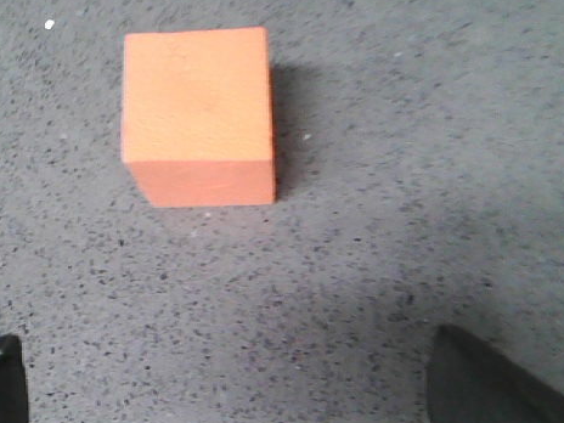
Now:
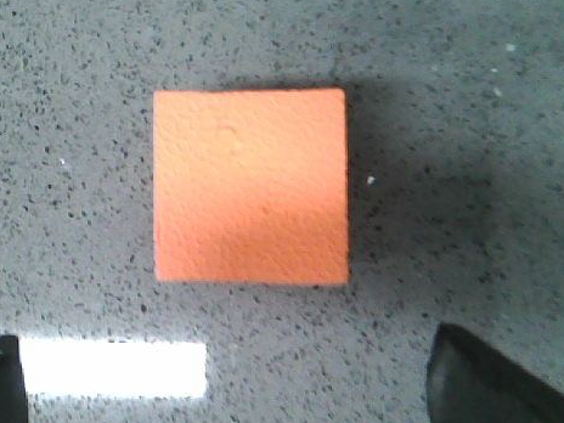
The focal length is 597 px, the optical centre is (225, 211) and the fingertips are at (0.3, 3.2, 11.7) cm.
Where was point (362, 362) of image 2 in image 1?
[307, 280]
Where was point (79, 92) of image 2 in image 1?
[76, 82]
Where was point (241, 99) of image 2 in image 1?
[189, 36]
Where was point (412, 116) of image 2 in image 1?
[337, 88]
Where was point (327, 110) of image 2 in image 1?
[251, 40]
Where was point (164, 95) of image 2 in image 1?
[132, 36]
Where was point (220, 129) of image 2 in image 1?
[173, 56]
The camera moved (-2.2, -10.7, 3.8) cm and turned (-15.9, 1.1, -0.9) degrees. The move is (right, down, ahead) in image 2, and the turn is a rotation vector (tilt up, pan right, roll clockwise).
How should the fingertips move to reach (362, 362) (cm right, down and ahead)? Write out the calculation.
Same point in image 1: (307, 280)
Lens distortion: small
Corrected for the turn = (307, 280) rotated by (15.9, -1.1, 0.9) degrees = (296, 114)
Disparity in y = 114 - 362 = -248 px
Pixels from centre = 114 - 211 = -97 px
Depth = (focal length * move down - pixels from centre * move ahead) / disparity = (597 * (-10.7) - (-97) * 3.8) / (-248) = (-6387.9 - (-368.6)) / (-248) = -6019.3 / (-248) = 24.3 cm
Right of the camera = (x - centre x) * depth / focal length = (362 - 225) * 24.3 / 597 = 5.6 cm
Down from the camera = (y - centre y) * depth / focal length = (362 - 211) * 24.3 / 597 = 6.1 cm
Offset = (right, down, depth) - fingertips = (5.6, 6.1, 24.3) - (0.3, 3.2, 11.7) = (5.3, 2.9, 12.6) cm
Between the fingers? no
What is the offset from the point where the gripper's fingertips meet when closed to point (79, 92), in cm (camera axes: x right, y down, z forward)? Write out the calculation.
Same point in image 1: (76, 82)
Lens distortion: small
Corrected for the turn = (76, 82) rotated by (15.9, -1.1, 0.9) degrees = (50, -112)
Disparity in y = -112 - 92 = -204 px
Pixels from centre = -112 - 211 = -323 px
Depth = (focal length * move down - pixels from centre * move ahead) / disparity = (597 * (-10.7) - (-323) * 3.8) / (-204) = (-6387.9 - (-1227.4)) / (-204) = -5160.5 / (-204) = 25.3 cm
Right of the camera = (x - centre x) * depth / focal length = (79 - 225) * 25.3 / 597 = -6.2 cm
Down from the camera = (y - centre y) * depth / focal length = (92 - 211) * 25.3 / 597 = -5.0 cm
Offset = (right, down, depth) - fingertips = (-6.2, -5.0, 25.3) - (0.3, 3.2, 11.7) = (-6.5, -8.2, 13.6) cm
Between the fingers? no
